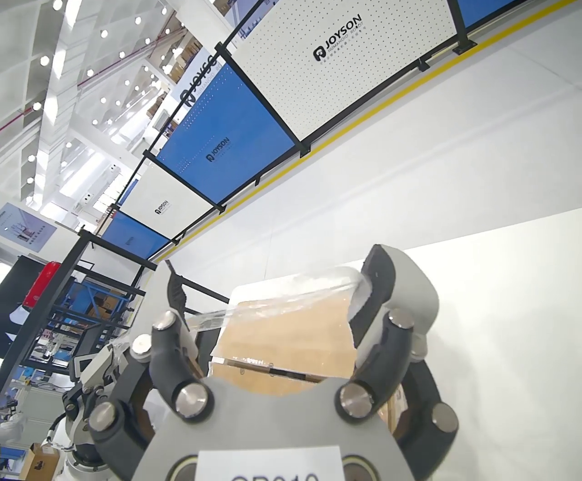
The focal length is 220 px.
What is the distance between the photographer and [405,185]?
1.254 m

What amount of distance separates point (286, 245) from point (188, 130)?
5.632 ft

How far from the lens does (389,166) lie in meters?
1.411

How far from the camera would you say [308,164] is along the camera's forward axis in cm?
219.2

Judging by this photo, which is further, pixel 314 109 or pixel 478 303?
pixel 314 109

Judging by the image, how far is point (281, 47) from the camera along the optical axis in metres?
1.637

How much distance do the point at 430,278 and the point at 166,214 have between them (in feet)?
11.919

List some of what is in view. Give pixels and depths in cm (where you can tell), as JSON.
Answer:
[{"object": "box", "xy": [281, 328], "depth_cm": 34.7}, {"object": "tape", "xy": [281, 298]}]

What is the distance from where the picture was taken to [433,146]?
124.4cm

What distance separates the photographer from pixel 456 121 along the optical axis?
1.212 meters

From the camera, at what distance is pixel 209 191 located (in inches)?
119.10

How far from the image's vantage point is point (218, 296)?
0.984 meters

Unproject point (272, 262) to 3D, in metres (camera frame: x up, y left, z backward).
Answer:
(-0.156, 0.071, -1.771)

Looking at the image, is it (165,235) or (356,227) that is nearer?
(356,227)

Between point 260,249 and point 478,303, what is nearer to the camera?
point 478,303

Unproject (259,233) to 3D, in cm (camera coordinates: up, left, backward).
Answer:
(9.2, 21.4, -214.8)

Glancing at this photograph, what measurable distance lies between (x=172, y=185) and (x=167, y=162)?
35.9 centimetres

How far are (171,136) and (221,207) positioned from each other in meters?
1.082
